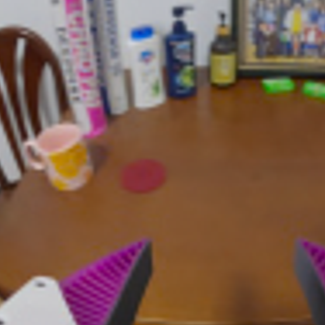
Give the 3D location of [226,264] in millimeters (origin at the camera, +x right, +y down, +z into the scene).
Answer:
(87, 150, 417)

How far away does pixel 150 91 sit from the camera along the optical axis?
0.74 metres

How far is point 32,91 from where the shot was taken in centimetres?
92.1

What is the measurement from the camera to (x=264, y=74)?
0.82 m

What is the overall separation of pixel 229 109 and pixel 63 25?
0.44 m

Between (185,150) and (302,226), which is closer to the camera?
(302,226)

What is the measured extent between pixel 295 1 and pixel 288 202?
0.59 m

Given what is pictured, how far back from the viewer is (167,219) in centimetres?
49.9

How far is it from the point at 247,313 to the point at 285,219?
175 millimetres

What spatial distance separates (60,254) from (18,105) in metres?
0.66

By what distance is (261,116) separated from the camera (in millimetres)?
688

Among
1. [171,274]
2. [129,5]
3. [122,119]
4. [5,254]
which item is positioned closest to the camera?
[171,274]

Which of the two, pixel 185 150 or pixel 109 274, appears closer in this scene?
pixel 109 274

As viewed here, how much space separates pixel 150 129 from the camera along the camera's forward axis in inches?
27.64

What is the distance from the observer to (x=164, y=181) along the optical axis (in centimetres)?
56.6

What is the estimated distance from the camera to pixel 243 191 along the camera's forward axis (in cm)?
51.7

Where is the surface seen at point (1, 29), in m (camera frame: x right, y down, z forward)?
(-0.550, -0.400, 0.807)
